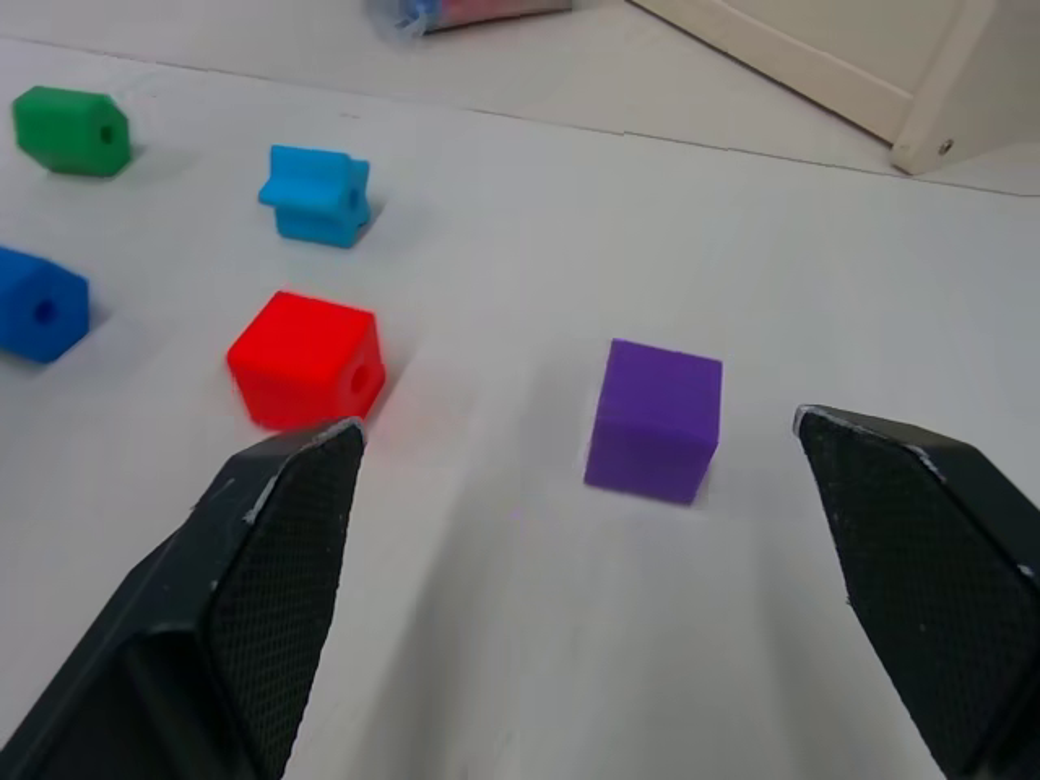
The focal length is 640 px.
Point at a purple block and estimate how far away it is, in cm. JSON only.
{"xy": [654, 420], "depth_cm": 14.6}
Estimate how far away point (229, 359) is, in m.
0.157
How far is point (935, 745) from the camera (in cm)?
7.1
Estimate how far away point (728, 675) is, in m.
0.130
